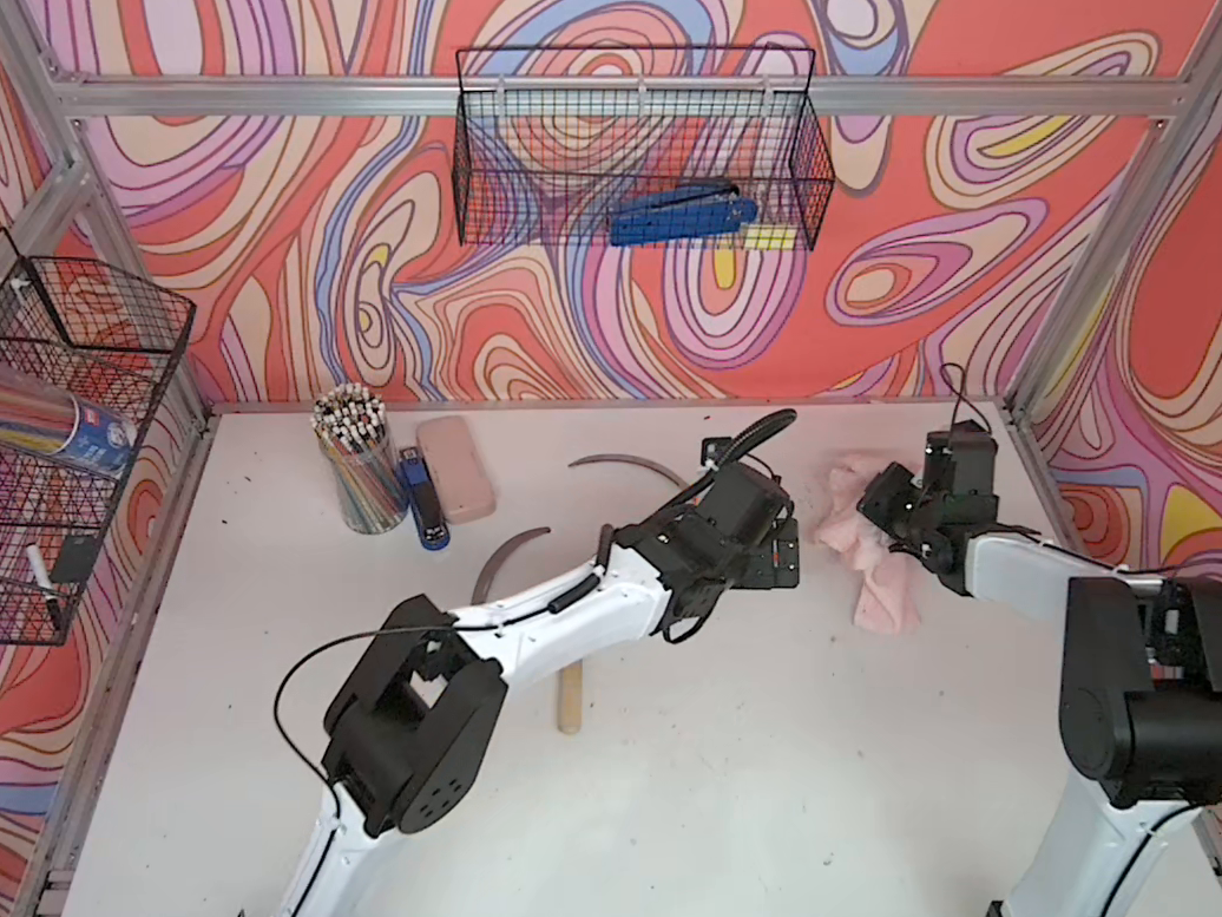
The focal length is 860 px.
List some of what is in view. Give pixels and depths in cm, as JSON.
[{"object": "yellow block in basket", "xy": [773, 236], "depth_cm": 85.8}, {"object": "pink eraser block", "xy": [468, 496], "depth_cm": 109.8}, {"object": "blue tool in basket", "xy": [717, 211], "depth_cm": 87.3}, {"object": "blue black stapler", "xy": [432, 530], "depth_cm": 106.9}]
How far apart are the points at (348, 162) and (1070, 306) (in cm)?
92.3
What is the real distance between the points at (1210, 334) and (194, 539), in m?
1.19
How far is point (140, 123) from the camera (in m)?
0.94
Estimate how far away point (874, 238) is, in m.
1.08
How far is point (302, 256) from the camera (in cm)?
108.1
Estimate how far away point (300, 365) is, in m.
1.21
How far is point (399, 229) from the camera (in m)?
1.06
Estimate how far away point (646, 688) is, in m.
0.95
